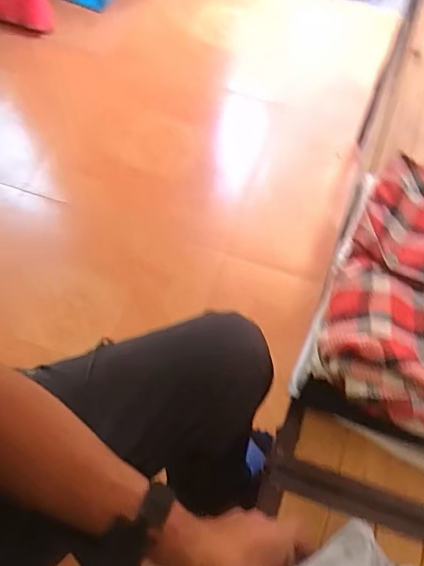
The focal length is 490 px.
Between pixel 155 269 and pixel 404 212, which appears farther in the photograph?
pixel 155 269

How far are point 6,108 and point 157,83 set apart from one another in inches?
17.06

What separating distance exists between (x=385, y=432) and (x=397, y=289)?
0.502 feet

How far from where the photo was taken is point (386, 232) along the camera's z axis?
0.56 m

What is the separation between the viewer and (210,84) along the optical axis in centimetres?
151.6

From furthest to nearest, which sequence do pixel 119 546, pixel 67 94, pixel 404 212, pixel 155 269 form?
pixel 67 94 > pixel 155 269 > pixel 404 212 > pixel 119 546

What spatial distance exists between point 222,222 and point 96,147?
15.02 inches

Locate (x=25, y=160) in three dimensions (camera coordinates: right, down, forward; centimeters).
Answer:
(-44.6, -28.2, 120.1)

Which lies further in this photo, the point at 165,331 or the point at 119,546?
the point at 165,331

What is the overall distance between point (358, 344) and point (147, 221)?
0.81 meters

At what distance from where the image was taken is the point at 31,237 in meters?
1.19

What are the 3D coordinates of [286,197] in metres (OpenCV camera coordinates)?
(0.193, -0.214, 1.311)

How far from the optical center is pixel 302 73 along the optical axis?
59.40 inches

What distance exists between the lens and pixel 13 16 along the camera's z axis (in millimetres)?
1490

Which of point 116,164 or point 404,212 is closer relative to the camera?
point 404,212

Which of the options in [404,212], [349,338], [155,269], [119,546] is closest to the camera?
[119,546]

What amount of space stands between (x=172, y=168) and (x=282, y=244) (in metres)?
0.35

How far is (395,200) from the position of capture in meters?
0.58

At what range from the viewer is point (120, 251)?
116.1cm

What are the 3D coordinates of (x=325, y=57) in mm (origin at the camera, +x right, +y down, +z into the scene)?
(333, -650, 1527)

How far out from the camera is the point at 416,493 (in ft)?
1.65

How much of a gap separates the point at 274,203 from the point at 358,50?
548mm

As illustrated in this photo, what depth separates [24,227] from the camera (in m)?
1.20
